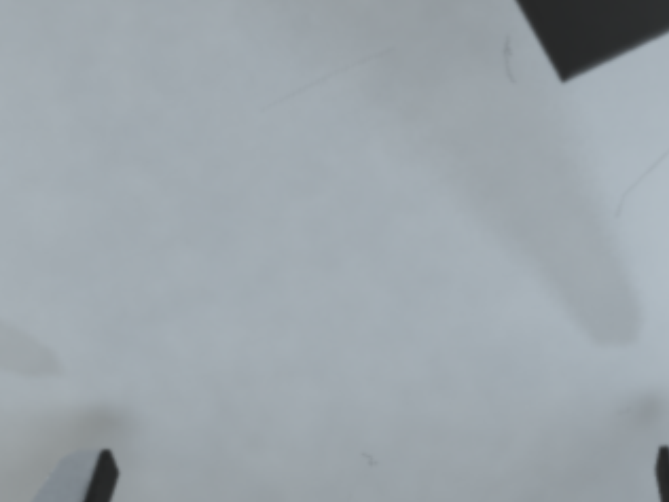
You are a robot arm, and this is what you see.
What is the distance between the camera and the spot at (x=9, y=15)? 9.6 cm.
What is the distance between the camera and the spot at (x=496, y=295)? 11.7 cm.
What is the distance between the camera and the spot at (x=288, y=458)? 14.1 cm.
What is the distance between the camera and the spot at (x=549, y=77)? 9.6 cm.
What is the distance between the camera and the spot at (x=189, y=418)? 13.5 cm.
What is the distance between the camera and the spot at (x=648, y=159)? 10.2 cm.
